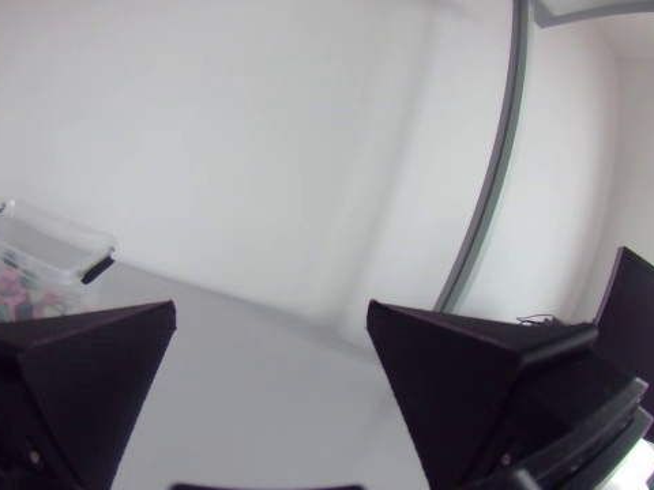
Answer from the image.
estimated depth of the container @ (32, 259): 26.0 cm.
measured distance the surface at (327, 438) to the container @ (32, 259): 52.5 cm.
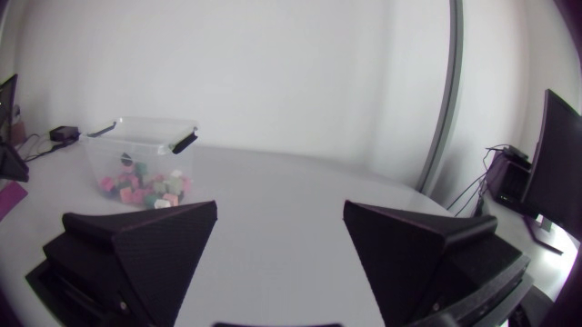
estimated depth of the container @ (136, 144): 29.8 cm.
measured distance the surface at (195, 61) to the container @ (136, 144): 50.9 cm.
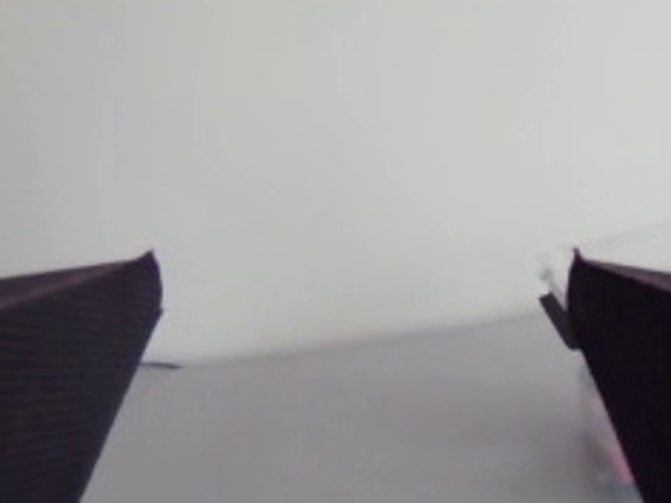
estimated depth of the surface at (221, 344): 91.2 cm.
measured distance the surface at (598, 324) to the surface at (221, 147): 76.7 cm.
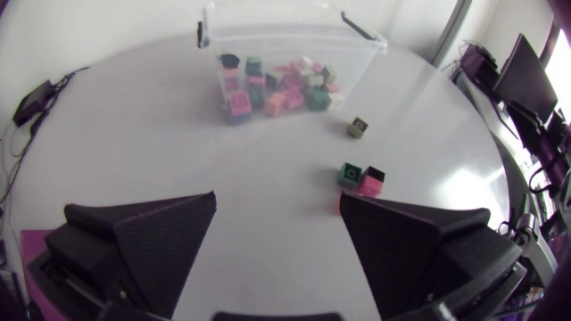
estimated depth of the surface at (201, 158): 31.1 cm.
measured distance the surface at (182, 254) to the green brick @ (351, 172): 28.4 cm.
